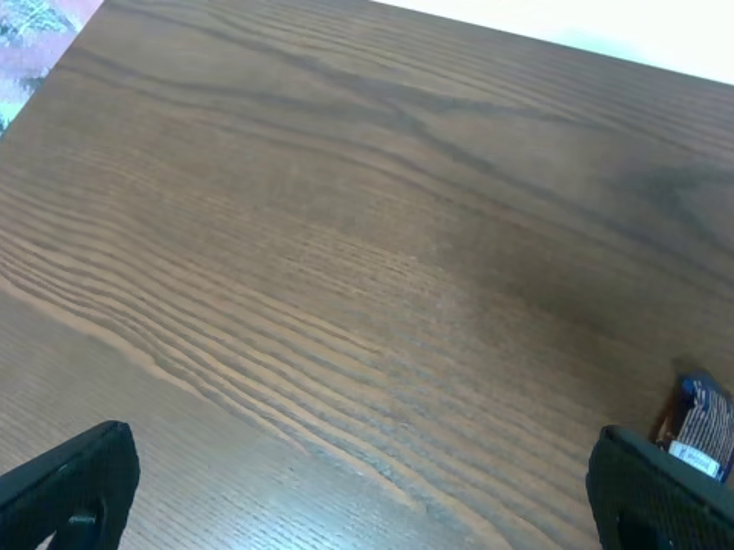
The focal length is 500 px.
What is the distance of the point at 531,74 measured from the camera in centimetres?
38.3

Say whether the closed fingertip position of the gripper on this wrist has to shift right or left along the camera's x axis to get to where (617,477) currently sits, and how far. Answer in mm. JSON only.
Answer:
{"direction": "right", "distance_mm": 46}

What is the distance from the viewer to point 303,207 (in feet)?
1.207

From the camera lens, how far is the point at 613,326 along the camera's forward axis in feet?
1.016

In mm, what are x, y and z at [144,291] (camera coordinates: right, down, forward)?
(-164, 12, 361)

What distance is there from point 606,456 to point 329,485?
23.8 centimetres

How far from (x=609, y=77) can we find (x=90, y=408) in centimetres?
44.4

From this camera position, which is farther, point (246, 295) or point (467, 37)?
point (467, 37)

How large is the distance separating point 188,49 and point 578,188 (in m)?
0.351

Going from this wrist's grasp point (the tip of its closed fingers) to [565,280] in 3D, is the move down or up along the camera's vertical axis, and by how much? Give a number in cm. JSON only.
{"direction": "up", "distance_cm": 3.0}

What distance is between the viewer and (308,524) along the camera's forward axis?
0.959 ft

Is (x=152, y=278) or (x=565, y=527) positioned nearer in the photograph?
(x=565, y=527)

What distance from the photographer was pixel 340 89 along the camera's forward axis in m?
0.402

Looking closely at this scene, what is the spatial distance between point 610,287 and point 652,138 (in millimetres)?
119

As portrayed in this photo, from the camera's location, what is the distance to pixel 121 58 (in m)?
0.447

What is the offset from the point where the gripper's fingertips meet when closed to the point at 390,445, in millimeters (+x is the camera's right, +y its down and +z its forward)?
(17, 70, 207)

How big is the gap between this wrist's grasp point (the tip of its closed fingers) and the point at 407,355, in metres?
0.227

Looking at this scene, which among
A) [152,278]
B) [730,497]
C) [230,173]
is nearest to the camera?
[730,497]

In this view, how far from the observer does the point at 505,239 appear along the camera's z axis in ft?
1.113

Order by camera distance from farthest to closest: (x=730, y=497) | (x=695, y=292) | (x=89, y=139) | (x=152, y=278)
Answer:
(x=89, y=139), (x=152, y=278), (x=695, y=292), (x=730, y=497)

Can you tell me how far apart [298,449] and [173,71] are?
34.0 centimetres

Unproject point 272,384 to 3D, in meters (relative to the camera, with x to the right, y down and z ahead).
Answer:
(-0.062, 0.072, 0.325)

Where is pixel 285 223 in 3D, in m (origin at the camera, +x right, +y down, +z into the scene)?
(-0.060, -0.038, 0.365)

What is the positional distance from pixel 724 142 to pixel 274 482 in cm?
37.6

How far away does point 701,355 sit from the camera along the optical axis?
297 mm

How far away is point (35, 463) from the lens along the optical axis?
2.83 inches

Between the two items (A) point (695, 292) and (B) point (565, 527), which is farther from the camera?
(A) point (695, 292)
